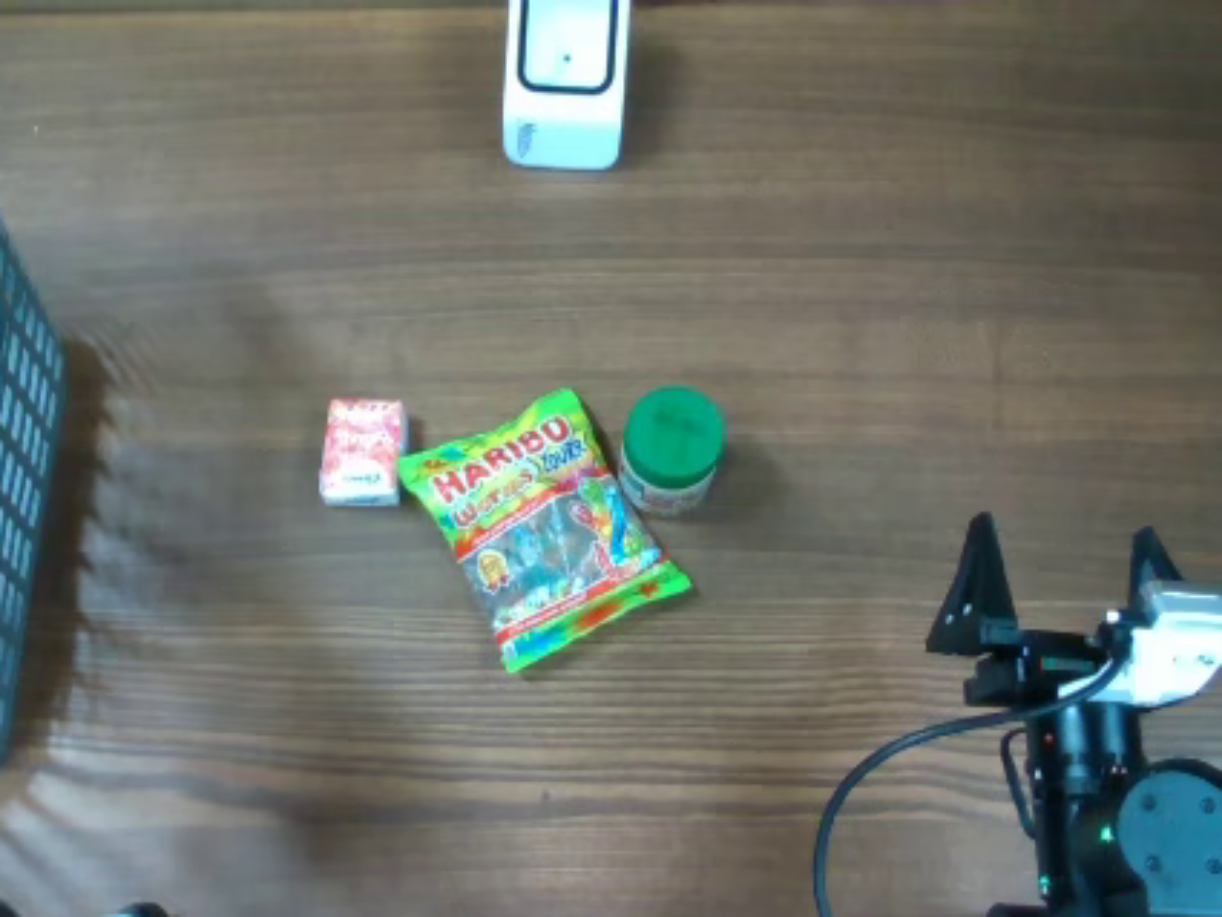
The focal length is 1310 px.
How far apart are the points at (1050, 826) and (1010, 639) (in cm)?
9.7
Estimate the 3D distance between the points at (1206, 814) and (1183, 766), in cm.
2.3
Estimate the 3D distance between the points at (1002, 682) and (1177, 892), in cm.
14.1
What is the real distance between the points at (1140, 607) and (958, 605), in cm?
10.7
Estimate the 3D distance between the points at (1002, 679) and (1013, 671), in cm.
1.3
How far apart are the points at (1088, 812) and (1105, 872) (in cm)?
2.8
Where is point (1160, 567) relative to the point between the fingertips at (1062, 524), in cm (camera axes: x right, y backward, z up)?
4.8, 1.5, -2.4
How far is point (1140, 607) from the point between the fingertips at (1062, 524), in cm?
6.6
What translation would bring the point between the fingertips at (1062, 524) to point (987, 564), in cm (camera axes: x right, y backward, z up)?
-5.5, 3.8, -2.1
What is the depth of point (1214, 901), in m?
0.574
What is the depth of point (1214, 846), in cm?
58.2
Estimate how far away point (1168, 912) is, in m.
0.573
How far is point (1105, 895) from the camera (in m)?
0.621
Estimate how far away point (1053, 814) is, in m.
0.671
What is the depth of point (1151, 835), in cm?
58.4
